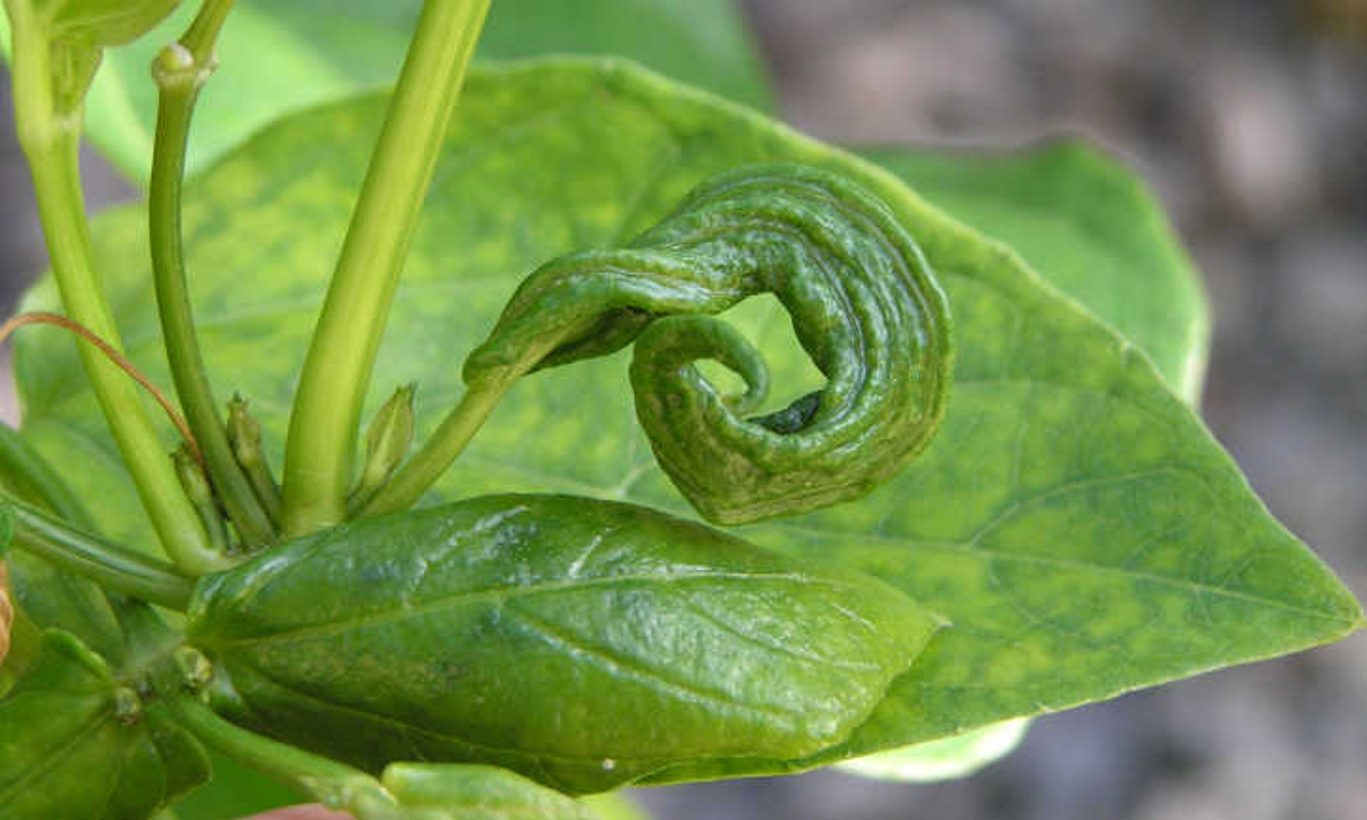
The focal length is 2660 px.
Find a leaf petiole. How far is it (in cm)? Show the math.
Position in the image: (275, 756)
Endpoints: (165, 703), (385, 794)
Size in pixels = √((385 - 165)² + (794 - 703)²) = 238 px
Real size ≈ 1.5 cm
Distance from the camera = focal length × real size / size in pixels = 2660 × 1.5 / 238 = 16.8 cm
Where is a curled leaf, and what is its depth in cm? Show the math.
Position in the image: (718, 271)
Endpoints: (506, 309), (949, 362)
Size in pixels = √((949 - 506)² + (362 - 309)²) = 446 px
Real size ≈ 2.8 cm
Distance from the camera = focal length × real size / size in pixels = 2660 × 2.8 / 446 = 16.7 cm
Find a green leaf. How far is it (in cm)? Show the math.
Position in the image: (964, 525)
Endpoints: (122, 213), (1352, 610)
Size in pixels = √((1352 - 122)² + (610 - 213)²) = 1292 px
Real size ≈ 10.1 cm
Distance from the camera = focal length × real size / size in pixels = 2660 × 10.1 / 1292 = 20.8 cm
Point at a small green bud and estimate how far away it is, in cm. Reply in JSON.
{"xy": [252, 455], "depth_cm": 18.4}
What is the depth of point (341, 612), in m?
0.171
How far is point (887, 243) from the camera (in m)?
0.171
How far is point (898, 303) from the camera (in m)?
0.170
